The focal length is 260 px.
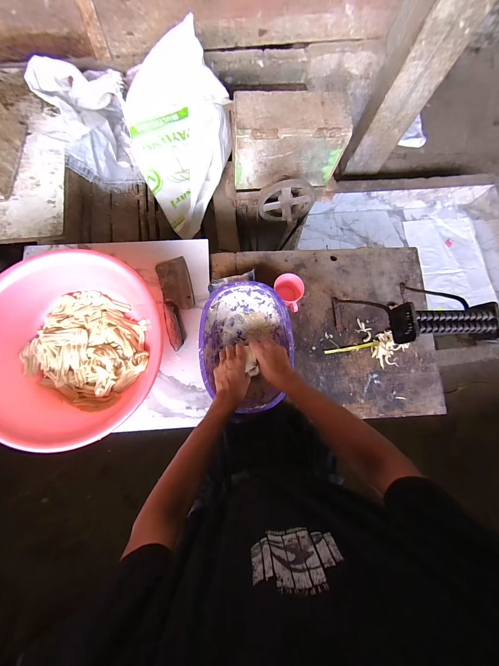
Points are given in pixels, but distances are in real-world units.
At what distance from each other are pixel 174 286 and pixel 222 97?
0.92m

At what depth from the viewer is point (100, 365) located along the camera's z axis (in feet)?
1.98

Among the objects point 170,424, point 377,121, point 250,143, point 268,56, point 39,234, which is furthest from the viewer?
point 377,121

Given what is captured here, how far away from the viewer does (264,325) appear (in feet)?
2.24

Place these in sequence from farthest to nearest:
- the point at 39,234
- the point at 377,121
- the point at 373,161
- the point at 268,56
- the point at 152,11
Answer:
the point at 373,161 > the point at 377,121 > the point at 268,56 > the point at 152,11 > the point at 39,234

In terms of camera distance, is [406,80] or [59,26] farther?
[406,80]

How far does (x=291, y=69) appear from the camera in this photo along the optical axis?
1248mm

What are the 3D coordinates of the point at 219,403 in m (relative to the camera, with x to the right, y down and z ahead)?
(-0.060, 0.143, 0.521)

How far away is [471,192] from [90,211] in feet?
7.49

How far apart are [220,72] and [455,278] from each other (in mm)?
1795

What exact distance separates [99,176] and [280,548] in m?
1.41

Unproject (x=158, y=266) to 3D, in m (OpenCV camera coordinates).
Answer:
(-0.246, -0.178, 0.694)

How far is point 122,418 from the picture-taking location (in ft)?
1.66

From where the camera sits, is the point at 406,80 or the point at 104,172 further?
the point at 406,80

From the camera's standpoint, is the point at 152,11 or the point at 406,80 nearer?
the point at 152,11

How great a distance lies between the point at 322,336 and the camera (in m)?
0.70

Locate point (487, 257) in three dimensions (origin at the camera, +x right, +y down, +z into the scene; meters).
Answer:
(1.592, -0.502, 1.726)

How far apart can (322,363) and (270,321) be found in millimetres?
177

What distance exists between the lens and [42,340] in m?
0.62

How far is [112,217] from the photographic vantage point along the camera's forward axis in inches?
45.73

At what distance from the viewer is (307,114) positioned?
75.4 cm

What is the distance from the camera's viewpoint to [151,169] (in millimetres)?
1016

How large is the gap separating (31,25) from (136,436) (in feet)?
6.05
